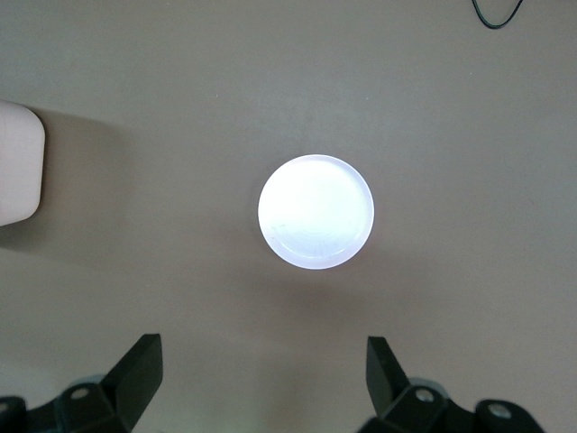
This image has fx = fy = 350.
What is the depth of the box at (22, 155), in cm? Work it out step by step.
Physical span ≈ 18.8 cm
Opposite edges: (22, 105), (22, 220)
Span in the image = 220 - 105 = 115 px
Distance from the camera = focal length · physical span / span in the image = 350 · 18.8 / 115 = 57.2 cm
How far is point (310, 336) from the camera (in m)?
0.610
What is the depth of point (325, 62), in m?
0.545
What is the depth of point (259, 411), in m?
0.639
